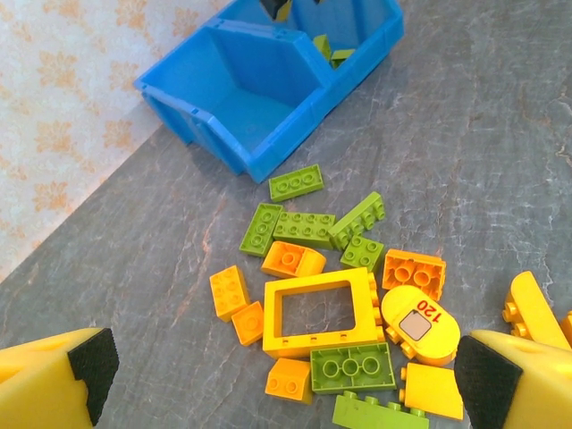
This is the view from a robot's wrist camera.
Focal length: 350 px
### Would you disagree or agree with calling it a mistake to say the orange curved lego at x=427, y=332 is left of the gripper from the camera's view?
agree

### If this photo were rotated 90 degrees counterclockwise, would the orange brick at x=231, y=298 be above or below the green brick at x=358, y=366?
below

### Reading the photo row by row from the bottom, which of the green brick at x=358, y=366 or the orange brick at x=231, y=298 would you reach first?
the green brick

### To slide the orange curved lego at x=427, y=332 away from the orange brick at x=231, y=298, which way should I push it, right or left, from the camera's view?
right

### Treated as a south-up map, would the green brick at x=358, y=366 lie to the south of the orange brick at x=231, y=298?
no

